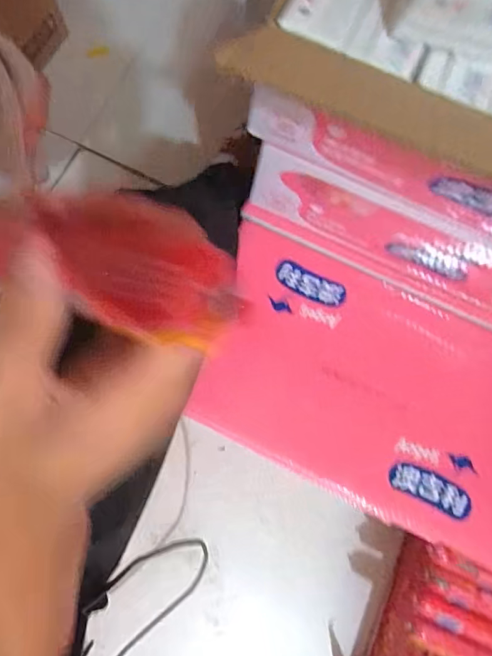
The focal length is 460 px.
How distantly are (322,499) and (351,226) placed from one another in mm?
490

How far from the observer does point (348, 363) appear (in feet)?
1.534

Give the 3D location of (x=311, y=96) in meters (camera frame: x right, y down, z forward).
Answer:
(0.043, -0.155, 0.295)

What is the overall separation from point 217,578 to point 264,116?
0.688 meters

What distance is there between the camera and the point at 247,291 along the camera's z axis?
457mm

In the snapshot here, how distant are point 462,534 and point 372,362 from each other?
16.3 centimetres

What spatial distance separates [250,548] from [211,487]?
4.16 inches

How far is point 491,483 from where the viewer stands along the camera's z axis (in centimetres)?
46.1

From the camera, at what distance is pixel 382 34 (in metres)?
0.254

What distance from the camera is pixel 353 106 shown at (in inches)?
11.28

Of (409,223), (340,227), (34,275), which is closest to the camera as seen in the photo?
(34,275)

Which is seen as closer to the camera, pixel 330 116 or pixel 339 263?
pixel 330 116

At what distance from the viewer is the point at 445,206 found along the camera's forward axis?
34.3cm

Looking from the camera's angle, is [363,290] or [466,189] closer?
[466,189]

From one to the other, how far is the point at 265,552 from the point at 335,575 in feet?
0.360

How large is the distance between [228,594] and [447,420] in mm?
479

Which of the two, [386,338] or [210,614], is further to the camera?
[210,614]

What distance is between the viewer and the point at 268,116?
0.329 metres

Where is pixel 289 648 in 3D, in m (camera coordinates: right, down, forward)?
(0.058, 0.463, 0.757)

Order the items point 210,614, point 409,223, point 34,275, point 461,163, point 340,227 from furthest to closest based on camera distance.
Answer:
point 210,614, point 340,227, point 409,223, point 461,163, point 34,275

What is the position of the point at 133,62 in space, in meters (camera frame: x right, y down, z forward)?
(-0.230, -0.542, 0.862)

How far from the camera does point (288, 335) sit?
1.521ft

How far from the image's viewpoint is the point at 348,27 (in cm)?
25.5
